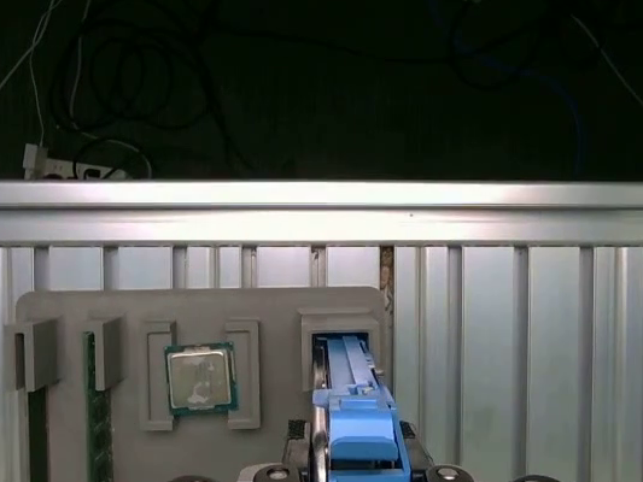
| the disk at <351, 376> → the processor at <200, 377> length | 4.5 inches. |
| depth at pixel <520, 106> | 44.7 inches. |
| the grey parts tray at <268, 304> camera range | 10.6 inches. |
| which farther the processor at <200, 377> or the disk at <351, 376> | The processor. |
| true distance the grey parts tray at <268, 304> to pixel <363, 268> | 2.3 inches. |
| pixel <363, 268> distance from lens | 11.0 inches. |
